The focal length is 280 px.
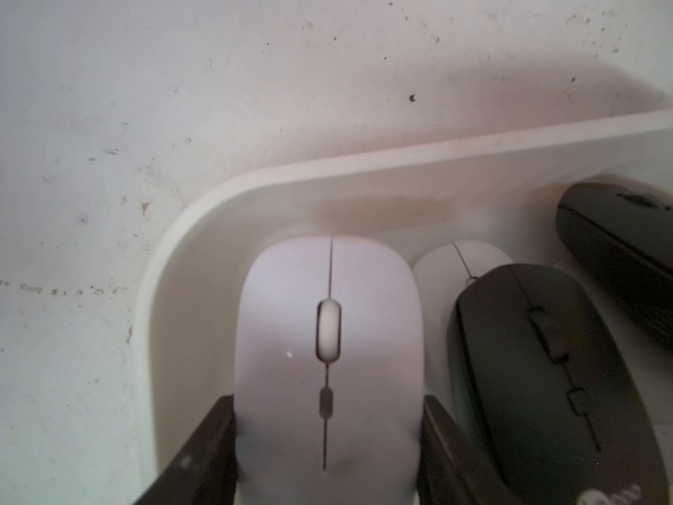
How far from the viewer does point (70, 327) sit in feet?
0.498

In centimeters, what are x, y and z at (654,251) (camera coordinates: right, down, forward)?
(10.9, 0.0, 9.9)

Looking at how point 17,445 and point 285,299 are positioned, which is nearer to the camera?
point 285,299

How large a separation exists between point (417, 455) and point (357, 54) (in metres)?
0.179

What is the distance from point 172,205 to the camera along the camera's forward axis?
15.6 centimetres

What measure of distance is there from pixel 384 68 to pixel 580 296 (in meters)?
0.140

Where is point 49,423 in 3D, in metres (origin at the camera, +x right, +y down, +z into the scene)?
(-0.155, 0.086, 0.149)

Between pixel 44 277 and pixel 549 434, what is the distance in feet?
0.784

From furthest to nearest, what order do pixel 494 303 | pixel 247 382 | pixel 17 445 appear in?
pixel 17 445 → pixel 494 303 → pixel 247 382

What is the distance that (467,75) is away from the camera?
0.528ft

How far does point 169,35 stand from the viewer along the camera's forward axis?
161mm

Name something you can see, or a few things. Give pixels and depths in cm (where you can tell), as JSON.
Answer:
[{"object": "white mouse", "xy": [328, 331], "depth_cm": 8.0}, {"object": "black mouse", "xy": [545, 371], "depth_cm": 9.2}, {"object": "white storage box", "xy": [378, 168]}]

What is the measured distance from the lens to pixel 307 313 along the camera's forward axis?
0.081 m

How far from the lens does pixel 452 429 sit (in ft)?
0.251

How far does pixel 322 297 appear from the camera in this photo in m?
0.082

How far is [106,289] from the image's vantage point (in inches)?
6.02

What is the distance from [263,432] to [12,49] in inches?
9.62

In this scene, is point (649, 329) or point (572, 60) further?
point (572, 60)
